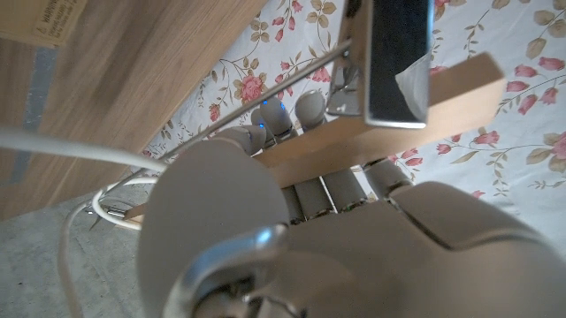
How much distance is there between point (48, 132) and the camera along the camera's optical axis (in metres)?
0.341

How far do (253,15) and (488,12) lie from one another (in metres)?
0.361

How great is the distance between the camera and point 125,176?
2.344ft

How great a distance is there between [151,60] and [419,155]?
0.485m

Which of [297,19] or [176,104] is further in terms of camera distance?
[176,104]

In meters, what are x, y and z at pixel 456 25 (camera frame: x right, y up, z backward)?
(0.256, 0.184, -0.283)

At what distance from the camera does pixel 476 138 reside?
0.305 m

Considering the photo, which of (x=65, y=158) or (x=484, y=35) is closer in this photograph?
(x=484, y=35)

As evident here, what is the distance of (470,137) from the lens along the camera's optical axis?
30.8 cm

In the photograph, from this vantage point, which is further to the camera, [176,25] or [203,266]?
[176,25]

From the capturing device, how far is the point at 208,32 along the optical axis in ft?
1.157

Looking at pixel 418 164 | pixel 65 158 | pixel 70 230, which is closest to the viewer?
pixel 418 164

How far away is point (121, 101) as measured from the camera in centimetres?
37.7

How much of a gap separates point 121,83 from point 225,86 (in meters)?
0.200

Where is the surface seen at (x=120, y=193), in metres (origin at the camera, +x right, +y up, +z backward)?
(-0.583, -0.103, -0.726)

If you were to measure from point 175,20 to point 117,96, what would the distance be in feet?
0.579

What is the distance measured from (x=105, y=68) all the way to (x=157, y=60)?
0.075m

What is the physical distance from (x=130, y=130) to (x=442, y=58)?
2.101 ft

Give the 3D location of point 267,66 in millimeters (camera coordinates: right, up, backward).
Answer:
(-24, 190, -417)

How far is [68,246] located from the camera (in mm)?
574

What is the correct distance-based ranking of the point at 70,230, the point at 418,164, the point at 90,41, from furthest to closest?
the point at 70,230 → the point at 418,164 → the point at 90,41

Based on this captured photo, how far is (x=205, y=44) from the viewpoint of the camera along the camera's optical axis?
0.374 meters

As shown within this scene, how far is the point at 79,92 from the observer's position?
306 mm
